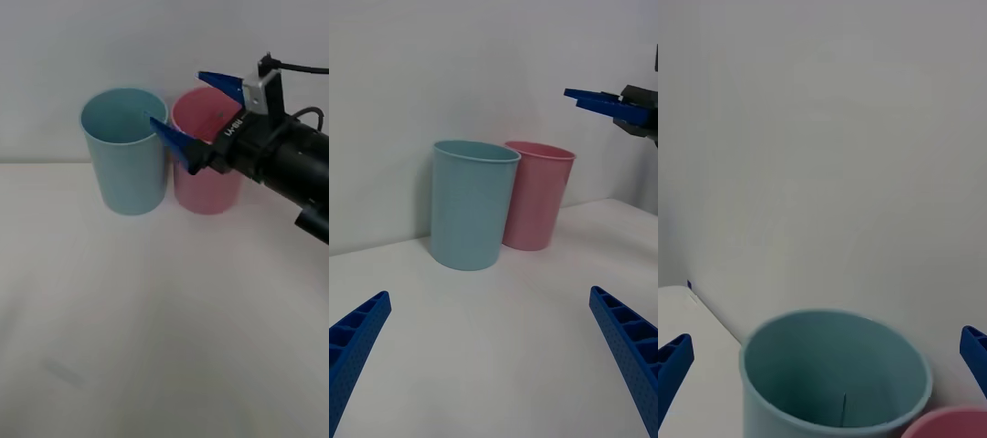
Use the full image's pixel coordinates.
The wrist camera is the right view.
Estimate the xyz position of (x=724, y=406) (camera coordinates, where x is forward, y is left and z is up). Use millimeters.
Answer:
(514, 146, -278)

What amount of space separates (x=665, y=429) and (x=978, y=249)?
0.461 m

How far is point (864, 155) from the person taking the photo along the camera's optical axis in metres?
0.382

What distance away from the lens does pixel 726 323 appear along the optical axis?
70.8 centimetres

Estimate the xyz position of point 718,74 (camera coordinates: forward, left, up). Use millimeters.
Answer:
(627, 178, 249)

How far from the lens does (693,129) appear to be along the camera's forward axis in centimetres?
73.4

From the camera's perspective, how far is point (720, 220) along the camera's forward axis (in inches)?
26.66

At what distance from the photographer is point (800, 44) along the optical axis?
44.9 cm

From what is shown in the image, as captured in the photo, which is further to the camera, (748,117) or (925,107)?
(748,117)

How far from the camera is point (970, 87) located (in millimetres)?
289

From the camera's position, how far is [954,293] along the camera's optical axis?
31.2 centimetres

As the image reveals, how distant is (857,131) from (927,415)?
0.277 metres

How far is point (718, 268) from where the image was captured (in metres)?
0.708

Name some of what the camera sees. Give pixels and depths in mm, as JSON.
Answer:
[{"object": "light blue bin", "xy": [833, 419], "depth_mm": 388}]

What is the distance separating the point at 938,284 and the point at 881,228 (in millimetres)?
83

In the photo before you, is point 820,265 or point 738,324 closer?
point 820,265

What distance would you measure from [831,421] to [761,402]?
0.586ft

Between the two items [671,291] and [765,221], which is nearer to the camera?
[765,221]
